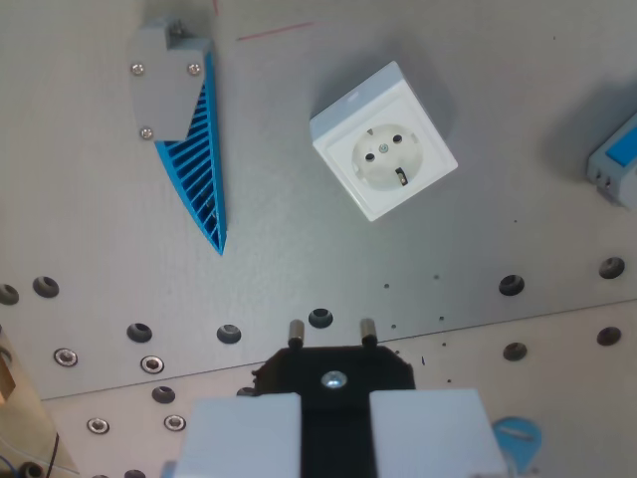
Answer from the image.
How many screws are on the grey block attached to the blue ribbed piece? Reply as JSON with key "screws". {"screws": 3}
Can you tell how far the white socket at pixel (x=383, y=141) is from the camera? 35 centimeters
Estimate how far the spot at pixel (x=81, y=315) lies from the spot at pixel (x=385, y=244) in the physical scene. 22 centimeters
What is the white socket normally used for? Plugging in electrical devices
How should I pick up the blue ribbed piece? Grip its grey block, gently
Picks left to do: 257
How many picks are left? There are 257 picks left to do.
